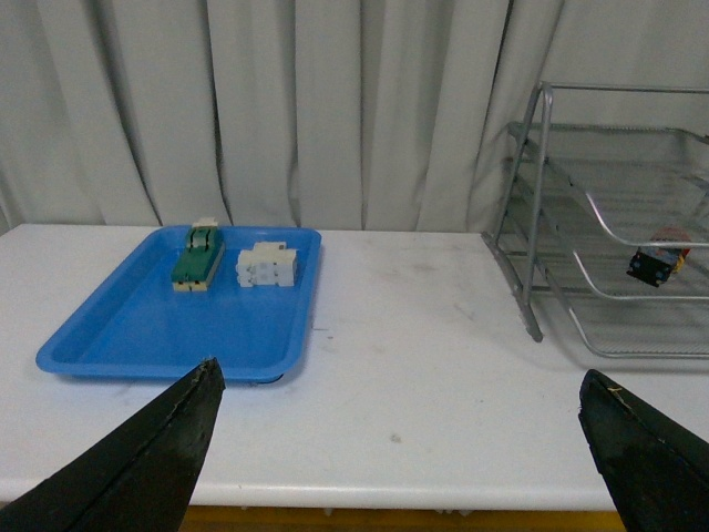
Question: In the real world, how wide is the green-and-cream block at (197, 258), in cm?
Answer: Approximately 5.3 centimetres.

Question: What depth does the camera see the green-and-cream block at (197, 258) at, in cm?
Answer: Approximately 60.9 centimetres.

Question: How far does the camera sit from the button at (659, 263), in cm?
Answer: Approximately 46.1 centimetres.

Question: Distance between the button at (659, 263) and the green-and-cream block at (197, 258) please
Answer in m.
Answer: Approximately 0.557 metres.

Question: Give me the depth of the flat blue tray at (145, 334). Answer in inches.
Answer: Approximately 20.3 inches.

